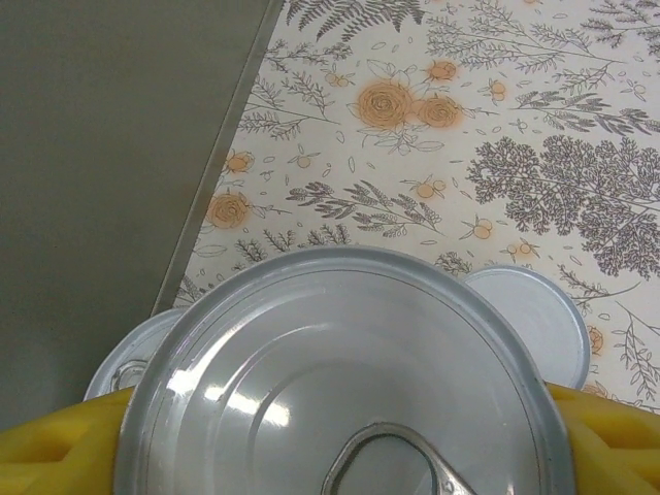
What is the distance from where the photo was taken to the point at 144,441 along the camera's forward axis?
0.070m

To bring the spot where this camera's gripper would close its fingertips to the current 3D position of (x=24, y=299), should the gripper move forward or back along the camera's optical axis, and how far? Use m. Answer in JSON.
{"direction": "forward", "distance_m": 0.054}

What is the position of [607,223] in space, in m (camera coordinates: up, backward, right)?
(0.016, -0.274, 0.189)

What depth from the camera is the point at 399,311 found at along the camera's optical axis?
0.077 metres

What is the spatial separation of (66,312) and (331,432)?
0.151 m

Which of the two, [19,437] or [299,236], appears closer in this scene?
[19,437]

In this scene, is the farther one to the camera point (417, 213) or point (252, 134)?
point (252, 134)

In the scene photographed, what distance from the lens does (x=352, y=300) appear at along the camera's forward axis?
7.8 centimetres

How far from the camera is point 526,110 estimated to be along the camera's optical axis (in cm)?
30.4

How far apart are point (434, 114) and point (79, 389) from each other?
28.4 cm

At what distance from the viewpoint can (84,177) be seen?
6.42 inches

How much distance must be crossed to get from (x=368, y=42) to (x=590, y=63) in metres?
0.177

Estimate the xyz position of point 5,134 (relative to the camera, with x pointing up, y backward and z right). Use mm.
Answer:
(36, -127, -104)

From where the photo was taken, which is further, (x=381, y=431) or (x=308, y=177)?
(x=308, y=177)

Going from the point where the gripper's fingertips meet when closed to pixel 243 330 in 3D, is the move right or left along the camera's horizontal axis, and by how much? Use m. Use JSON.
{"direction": "left", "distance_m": 0.018}

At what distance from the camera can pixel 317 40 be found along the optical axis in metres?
0.330

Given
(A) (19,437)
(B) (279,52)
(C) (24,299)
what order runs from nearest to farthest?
(A) (19,437)
(C) (24,299)
(B) (279,52)

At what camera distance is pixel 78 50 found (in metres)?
0.147

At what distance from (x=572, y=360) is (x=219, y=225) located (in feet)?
0.739

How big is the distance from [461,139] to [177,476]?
0.285m

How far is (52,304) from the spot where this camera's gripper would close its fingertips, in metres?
0.134

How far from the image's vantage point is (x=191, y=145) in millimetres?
244

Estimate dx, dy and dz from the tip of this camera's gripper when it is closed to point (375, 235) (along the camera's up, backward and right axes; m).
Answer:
(0.043, -0.183, 0.028)

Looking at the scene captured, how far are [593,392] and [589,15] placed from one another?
11.76 inches

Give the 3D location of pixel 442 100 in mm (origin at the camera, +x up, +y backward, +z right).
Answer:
(113, -309, 85)

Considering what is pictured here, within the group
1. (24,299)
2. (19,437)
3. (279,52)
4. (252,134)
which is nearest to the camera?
(19,437)

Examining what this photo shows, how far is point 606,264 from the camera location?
10.42 inches
